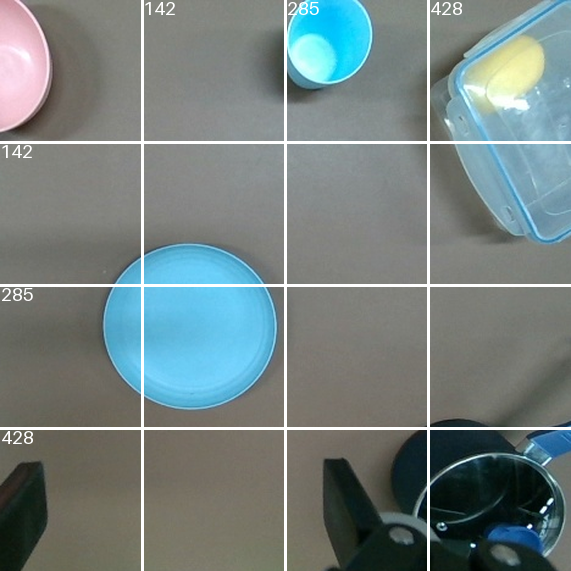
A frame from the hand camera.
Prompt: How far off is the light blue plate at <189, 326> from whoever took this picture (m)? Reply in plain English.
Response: In camera coordinates, the light blue plate at <189, 326> has a depth of 0.56 metres.

